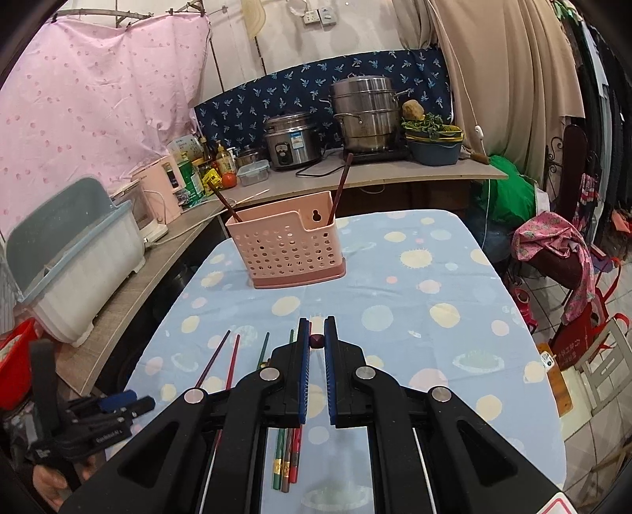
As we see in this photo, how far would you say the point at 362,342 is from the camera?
0.323m

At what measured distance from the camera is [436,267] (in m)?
0.405

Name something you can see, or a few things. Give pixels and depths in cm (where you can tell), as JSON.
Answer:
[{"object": "blue spotted cloth", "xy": [427, 277], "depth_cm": 39.2}, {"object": "dark chopstick", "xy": [317, 341]}, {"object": "steel steamer pot", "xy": [365, 115], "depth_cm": 79.6}, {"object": "rice cooker", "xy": [293, 139], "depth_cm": 96.4}]

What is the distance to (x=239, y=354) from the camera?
352 millimetres

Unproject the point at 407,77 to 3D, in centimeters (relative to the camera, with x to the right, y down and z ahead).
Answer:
(45.9, -96.8, 92.0)

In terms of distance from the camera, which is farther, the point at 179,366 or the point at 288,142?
the point at 288,142

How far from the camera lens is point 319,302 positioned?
0.406 metres

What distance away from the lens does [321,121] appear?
45.80 inches

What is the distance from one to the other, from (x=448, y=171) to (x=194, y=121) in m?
1.383

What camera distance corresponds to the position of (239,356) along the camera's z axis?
349 millimetres

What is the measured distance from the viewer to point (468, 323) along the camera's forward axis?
297 mm

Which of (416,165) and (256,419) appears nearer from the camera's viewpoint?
(256,419)

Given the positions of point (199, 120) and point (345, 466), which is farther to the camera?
point (199, 120)

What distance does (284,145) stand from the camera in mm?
977

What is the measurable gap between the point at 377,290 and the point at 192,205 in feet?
2.897

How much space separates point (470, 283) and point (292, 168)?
3.047 feet

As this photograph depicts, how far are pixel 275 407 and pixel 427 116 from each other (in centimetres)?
94.2

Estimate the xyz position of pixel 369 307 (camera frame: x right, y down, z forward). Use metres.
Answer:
(0.080, 0.064, 0.372)
